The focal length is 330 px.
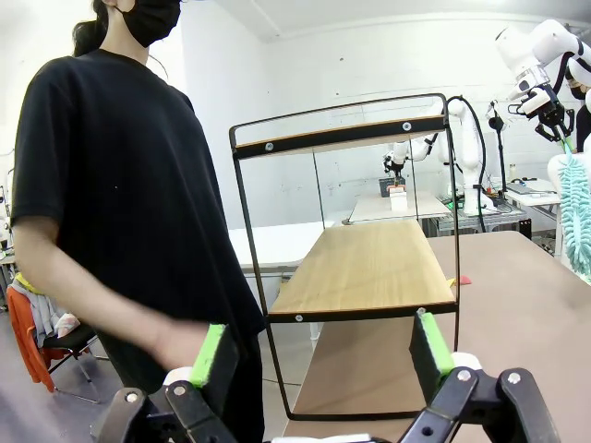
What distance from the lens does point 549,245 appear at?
2.77 metres

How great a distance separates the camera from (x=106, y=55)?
0.41 m

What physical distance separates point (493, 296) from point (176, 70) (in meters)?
1.89

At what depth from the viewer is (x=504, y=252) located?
811mm

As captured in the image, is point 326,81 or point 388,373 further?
point 326,81

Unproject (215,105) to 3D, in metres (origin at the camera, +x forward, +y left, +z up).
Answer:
(2.142, 0.604, 0.925)

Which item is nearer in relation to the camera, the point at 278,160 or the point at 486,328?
the point at 486,328

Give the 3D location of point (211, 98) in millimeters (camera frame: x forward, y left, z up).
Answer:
(2079, 623, 956)

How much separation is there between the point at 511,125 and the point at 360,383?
3.52m

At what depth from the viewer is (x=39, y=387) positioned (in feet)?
4.94

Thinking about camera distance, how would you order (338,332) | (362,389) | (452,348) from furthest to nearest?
(338,332) > (452,348) > (362,389)

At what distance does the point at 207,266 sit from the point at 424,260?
327 mm

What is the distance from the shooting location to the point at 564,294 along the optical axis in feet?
1.72

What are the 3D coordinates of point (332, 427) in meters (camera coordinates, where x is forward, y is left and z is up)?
(0.365, -0.037, -0.233)

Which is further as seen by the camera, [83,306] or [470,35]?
[470,35]

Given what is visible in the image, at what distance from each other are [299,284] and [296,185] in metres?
3.15

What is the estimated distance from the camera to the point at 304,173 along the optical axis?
11.324ft

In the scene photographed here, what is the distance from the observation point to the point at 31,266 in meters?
0.30

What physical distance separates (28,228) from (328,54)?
3.41 metres

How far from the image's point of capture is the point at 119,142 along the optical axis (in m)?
0.39

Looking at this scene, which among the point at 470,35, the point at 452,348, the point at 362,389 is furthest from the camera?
the point at 470,35

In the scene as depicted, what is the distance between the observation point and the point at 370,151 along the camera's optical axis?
10.728 feet

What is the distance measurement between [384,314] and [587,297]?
1.683ft
